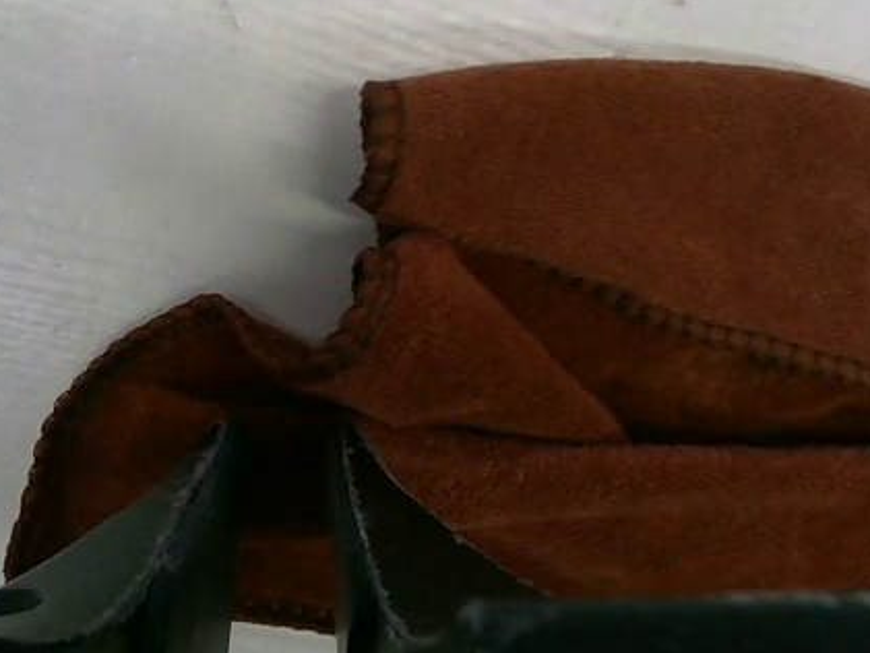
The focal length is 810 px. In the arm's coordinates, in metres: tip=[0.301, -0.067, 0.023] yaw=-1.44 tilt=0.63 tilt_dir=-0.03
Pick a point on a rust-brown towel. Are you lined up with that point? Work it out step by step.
Rust-brown towel: pixel (656, 337)
Spot straight below the gripper: (286, 426)
Error right in the image ≈ 0.071 m
Error up in the image ≈ 0.016 m
Image right, in the arm's axes = (cos(yaw), sin(yaw)) = (cos(-1.44), sin(-1.44)) = (0.130, -0.991)
Image up, in the arm's axes = (-sin(yaw), cos(yaw)) = (0.991, 0.130)
Move = error right × image right + error up × image up = 0.071 × (0.130, -0.991) + 0.016 × (0.991, 0.130) = (0.025, -0.068) m
New position = tip + move = (0.301, -0.067) + (0.025, -0.068) = (0.326, -0.135) m
Length of the move = √(0.025² + (-0.068)²) = 0.072 m
Lined up (within 0.02 m)? 0.072 ≥ 0.02, so no
